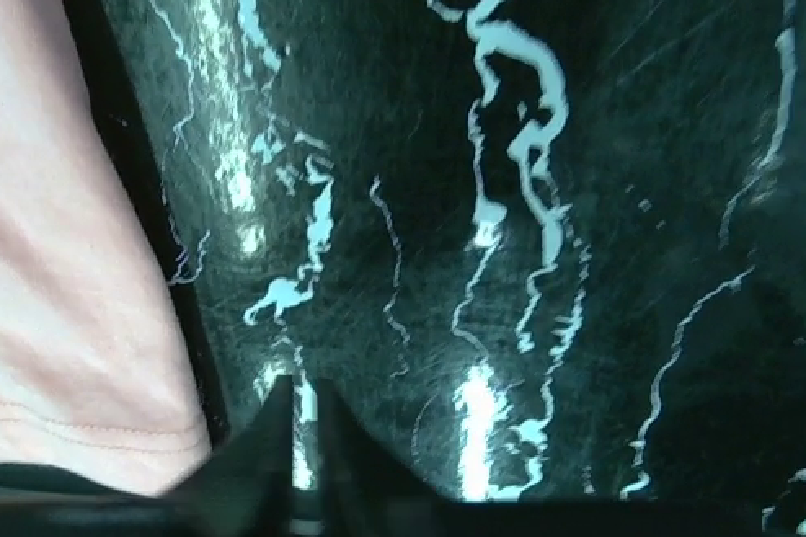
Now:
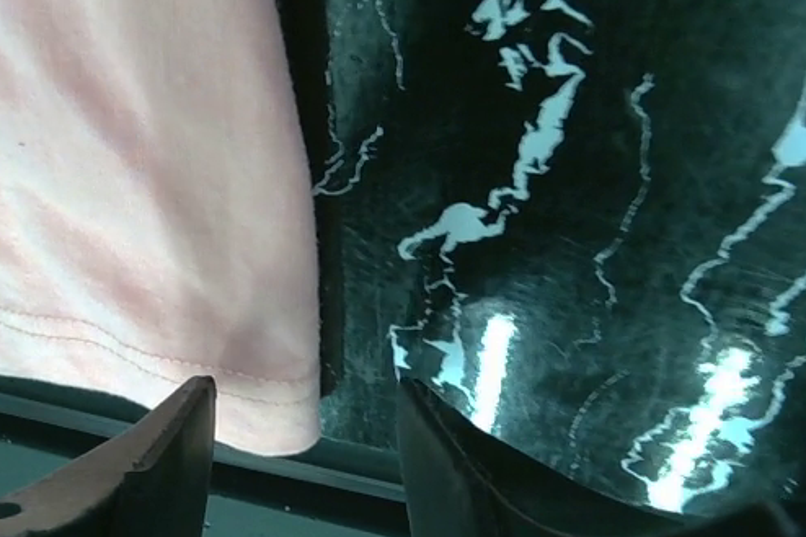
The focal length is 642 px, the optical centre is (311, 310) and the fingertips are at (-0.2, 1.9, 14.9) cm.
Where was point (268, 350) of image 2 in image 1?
[156, 409]
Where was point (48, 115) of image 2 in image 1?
out of view
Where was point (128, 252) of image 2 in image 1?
[37, 343]
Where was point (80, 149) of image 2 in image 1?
out of view
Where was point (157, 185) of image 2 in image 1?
[50, 290]
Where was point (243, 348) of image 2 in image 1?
[137, 409]
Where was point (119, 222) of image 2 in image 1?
[27, 321]
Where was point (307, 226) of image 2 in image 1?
[166, 308]
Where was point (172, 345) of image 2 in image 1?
[81, 414]
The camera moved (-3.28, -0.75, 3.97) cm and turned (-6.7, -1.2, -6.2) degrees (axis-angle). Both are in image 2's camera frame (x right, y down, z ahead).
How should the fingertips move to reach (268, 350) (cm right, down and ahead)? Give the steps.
Same point in image 1: (156, 409)
Lens distortion: small
Without the rotation = (156, 409) rotated by (6.7, 1.2, 6.2) degrees = (166, 317)
Disparity in x = 166 - 268 = -102 px
Pixels from centre = 166 - 311 = -145 px
Depth = (focal length · move right - pixels from centre · move ahead) / disparity = (642 · (-3.28) - (-145) · 3.97) / (-102) = (-2105.76 - (-575.65)) / (-102) = -1530.11 / (-102) = 15.0 cm
Right of the camera = (x - centre x) · depth / focal length = (268 - 311) · 15.0 / 642 = -1.0 cm
Down from the camera = (y - centre y) · depth / focal length = (350 - 310) · 15.0 / 642 = 0.9 cm
Offset = (right, down, depth) - fingertips = (-1.0, 0.9, 15.0) - (-0.2, 1.9, 14.9) = (-0.8, -1.0, 0.1) cm
Between the fingers? maybe
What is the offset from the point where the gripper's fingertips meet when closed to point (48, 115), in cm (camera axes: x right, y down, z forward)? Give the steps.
Same point in image 1: out of view, so can't triangulate
Depth ≈ 12.9 cm
Right of the camera = (x - centre x) · depth / focal length = (48 - 311) · 12.9 / 642 = -5.3 cm
Down from the camera = (y - centre y) · depth / focal length = (115 - 310) · 12.9 / 642 = -3.9 cm
Offset = (right, down, depth) - fingertips = (-5.3, -3.9, 12.9) - (-0.2, 1.9, 14.9) = (-5.1, -5.8, -2.0) cm
Between the fingers? no
